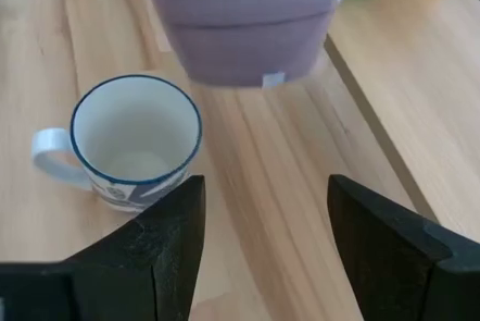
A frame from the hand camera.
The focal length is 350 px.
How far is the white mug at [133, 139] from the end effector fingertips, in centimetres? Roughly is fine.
25
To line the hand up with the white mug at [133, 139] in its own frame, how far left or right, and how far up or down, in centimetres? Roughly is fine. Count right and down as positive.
[-11, 7]
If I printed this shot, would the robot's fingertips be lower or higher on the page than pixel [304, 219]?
higher
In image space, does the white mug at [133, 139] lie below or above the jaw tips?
above
